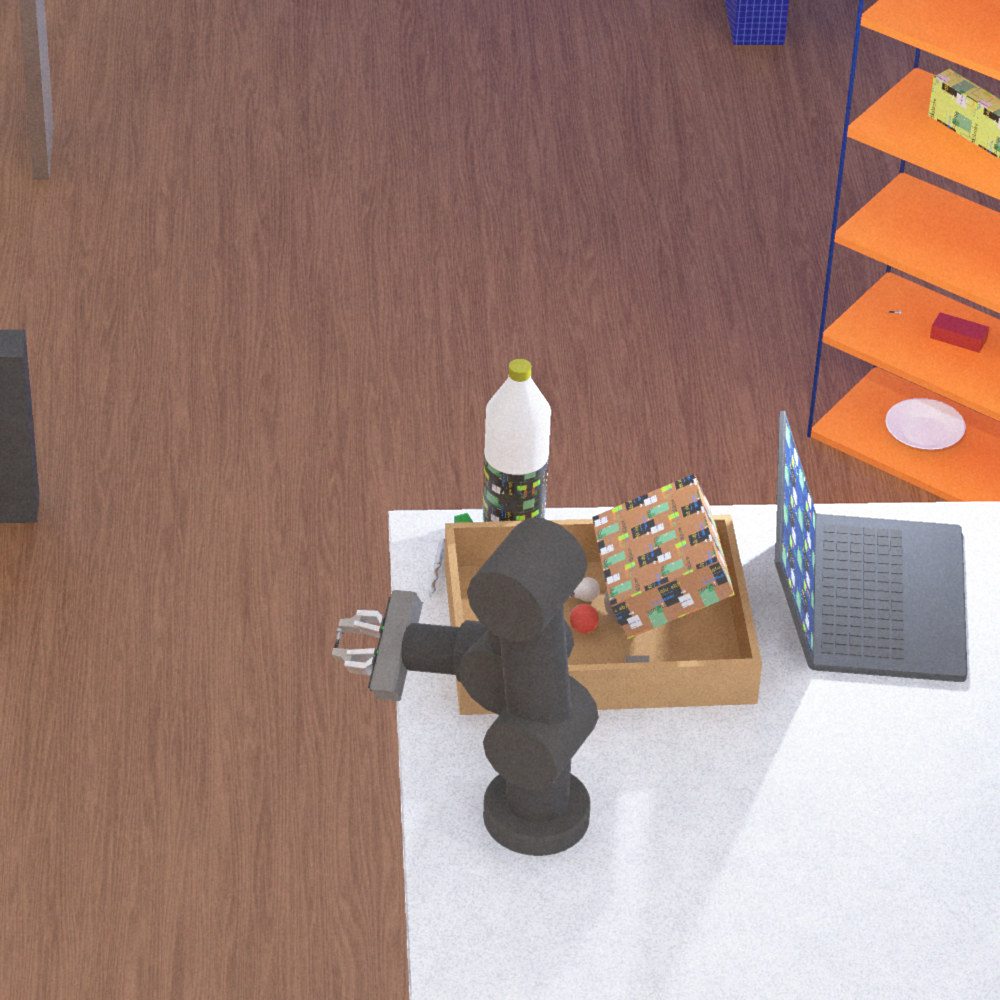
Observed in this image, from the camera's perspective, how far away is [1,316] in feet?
20.597

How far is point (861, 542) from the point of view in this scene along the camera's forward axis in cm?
457.1

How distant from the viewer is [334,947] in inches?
200.81

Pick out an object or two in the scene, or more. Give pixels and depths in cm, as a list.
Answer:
- laptop (869, 585): 450.4 cm
- ball (584, 618): 440.2 cm

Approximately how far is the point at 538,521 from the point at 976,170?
6.174ft

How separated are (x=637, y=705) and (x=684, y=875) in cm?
30.1

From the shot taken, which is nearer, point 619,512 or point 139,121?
point 619,512

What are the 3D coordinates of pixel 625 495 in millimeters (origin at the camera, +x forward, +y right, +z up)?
(5935, 230, 8)

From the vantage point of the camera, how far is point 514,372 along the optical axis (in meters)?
4.363

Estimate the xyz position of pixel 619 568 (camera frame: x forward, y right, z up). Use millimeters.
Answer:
(4328, 160, -91)

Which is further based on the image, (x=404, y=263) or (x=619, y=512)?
(x=404, y=263)

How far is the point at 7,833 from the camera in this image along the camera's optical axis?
17.265ft

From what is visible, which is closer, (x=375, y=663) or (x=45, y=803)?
(x=375, y=663)

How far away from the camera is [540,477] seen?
4.466 metres

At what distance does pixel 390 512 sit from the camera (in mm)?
4609

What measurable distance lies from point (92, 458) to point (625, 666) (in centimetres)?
194.5

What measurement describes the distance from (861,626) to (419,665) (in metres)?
0.689

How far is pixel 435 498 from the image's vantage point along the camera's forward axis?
19.400 ft
